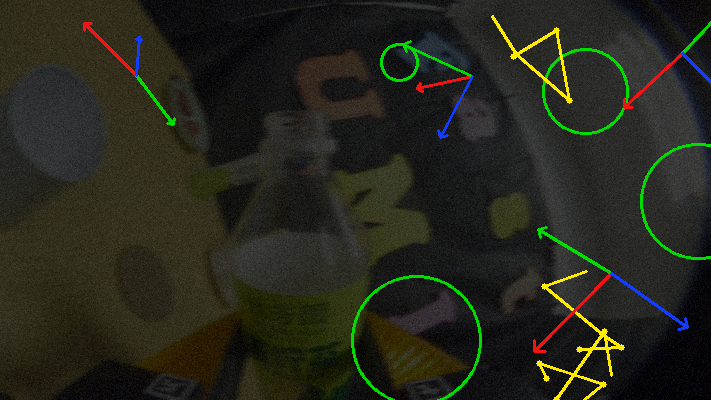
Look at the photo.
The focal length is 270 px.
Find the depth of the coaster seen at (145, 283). 23.4 cm.
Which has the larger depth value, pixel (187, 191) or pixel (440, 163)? Pixel (440, 163).
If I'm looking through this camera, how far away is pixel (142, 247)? 25.4 cm.
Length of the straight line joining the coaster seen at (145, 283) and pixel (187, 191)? 27.0 cm.
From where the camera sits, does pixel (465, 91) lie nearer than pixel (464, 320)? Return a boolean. False
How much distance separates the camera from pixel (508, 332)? 88.5 cm.
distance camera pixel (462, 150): 94.4 cm.
